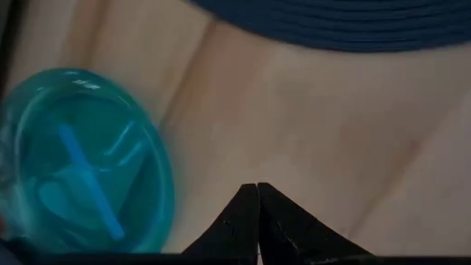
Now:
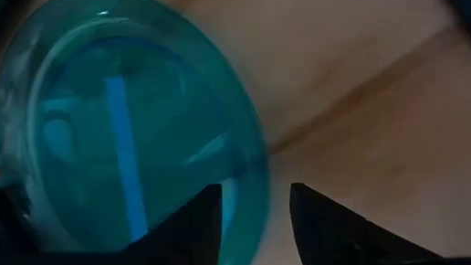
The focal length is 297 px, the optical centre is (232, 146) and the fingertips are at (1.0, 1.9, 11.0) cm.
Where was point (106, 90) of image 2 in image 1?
[61, 138]
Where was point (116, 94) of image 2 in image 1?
[67, 136]
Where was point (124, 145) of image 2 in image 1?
[84, 167]
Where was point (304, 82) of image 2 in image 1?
[159, 80]
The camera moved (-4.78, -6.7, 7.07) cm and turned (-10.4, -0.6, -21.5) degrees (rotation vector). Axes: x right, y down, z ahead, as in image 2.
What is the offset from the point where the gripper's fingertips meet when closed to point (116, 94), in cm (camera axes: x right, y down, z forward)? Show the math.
Same point in image 1: (67, 136)
Lens distortion: small
With the camera's turn undone = (67, 136) rotated by (10.4, 0.6, 21.5) degrees = (90, 20)
Parallax in y = 20 − 94 = -74 px
Pixels from centre = 20 − 146 = -126 px
Depth = (focal length × move down − pixels from centre × move ahead) / parallax = (297 × (-6.7) − (-126) × 7.07) / (-74) = (-1989.9 − (-890.82)) / (-74) = -1099.08 / (-74) = 14.9 cm
Right of the camera = (x − centre x) × depth / focal length = (116 − 232) × 14.9 / 297 = -5.8 cm
Down from the camera = (y − centre y) × depth / focal length = (94 − 146) × 14.9 / 297 = -2.6 cm
From the fingertips = (right, down, depth) − fingertips = (-5.8, -2.6, 14.9) − (1.0, 1.9, 11.0) = (-6.8, -4.5, 3.9) cm
Between the fingers? no
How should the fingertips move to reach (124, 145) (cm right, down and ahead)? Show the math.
Same point in image 1: (84, 167)
Lens distortion: small
With the camera's turn undone = (84, 167) rotated by (10.4, 0.6, 21.5) degrees = (98, 58)
Parallax in y = 58 − 145 = -87 px
Pixels from centre = 58 − 146 = -88 px
Depth = (focal length × move down − pixels from centre × move ahead) / parallax = (297 × (-6.7) − (-88) × 7.07) / (-87) = (-1989.9 − (-622.16)) / (-87) = -1367.74 / (-87) = 15.7 cm
Right of the camera = (x − centre x) × depth / focal length = (124 − 232) × 15.7 / 297 = -5.7 cm
Down from the camera = (y − centre y) × depth / focal length = (145 − 146) × 15.7 / 297 = -0.1 cm
From the fingertips = (right, down, depth) − fingertips = (-5.7, -0.1, 15.7) − (1.0, 1.9, 11.0) = (-6.7, -2.0, 4.7) cm
Between the fingers? no
